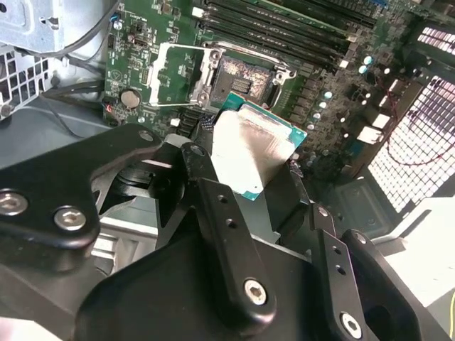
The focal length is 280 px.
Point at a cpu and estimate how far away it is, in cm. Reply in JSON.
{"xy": [252, 153], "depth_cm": 14.5}
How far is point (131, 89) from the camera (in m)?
0.310
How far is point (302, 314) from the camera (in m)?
0.070
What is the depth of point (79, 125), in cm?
31.8
